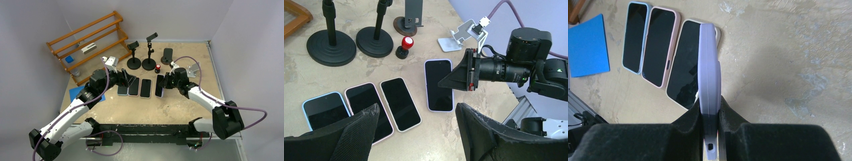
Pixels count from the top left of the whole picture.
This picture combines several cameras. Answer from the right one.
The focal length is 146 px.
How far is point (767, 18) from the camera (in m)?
0.19
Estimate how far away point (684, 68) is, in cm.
25.6
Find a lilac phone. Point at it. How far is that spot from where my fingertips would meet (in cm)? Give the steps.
Where the fingertips would meet: at (711, 97), depth ≈ 15.0 cm
Lilac phone: at (708, 67), depth ≈ 8.2 cm
Forward = object depth − fingertip depth = 8.2 − 15.0 = -6.8 cm
Right of the fingertips ≈ -0.1 cm
Down from the fingertips ≈ -2.4 cm
Total distance = √(forward² + right² + down²) = √((-6.8)² + (-0.1)² + (-2.4)²) = 7.2 cm
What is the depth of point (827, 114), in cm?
17.0
